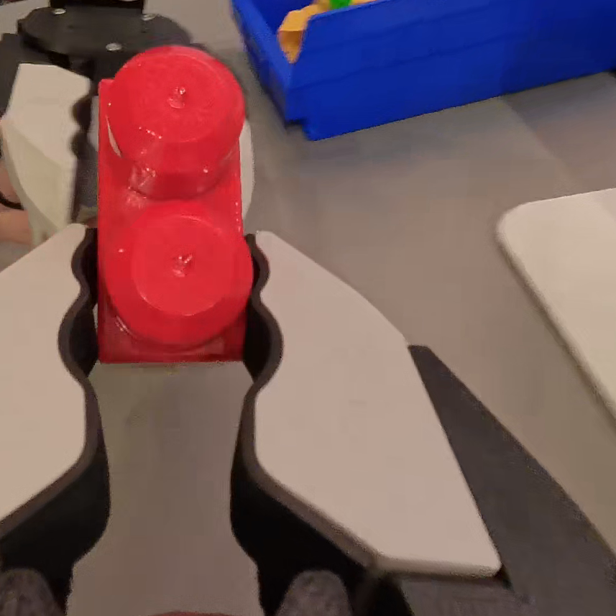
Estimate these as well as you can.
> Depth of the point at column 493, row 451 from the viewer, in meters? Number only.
0.086
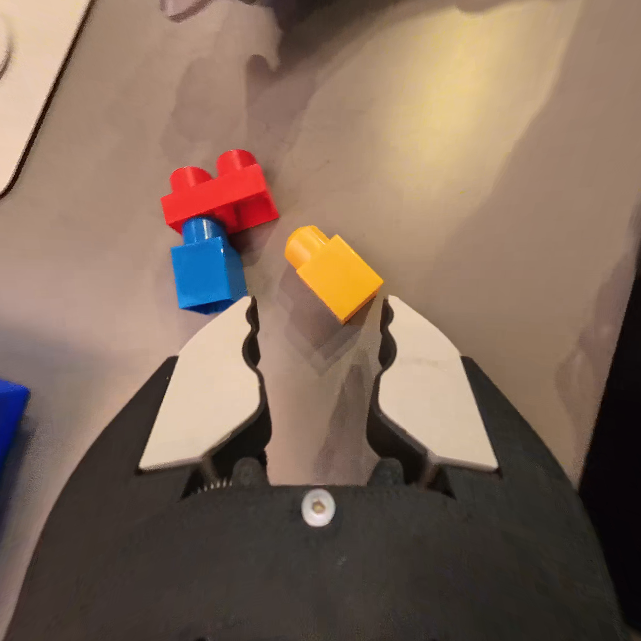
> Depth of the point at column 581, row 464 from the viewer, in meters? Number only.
0.157
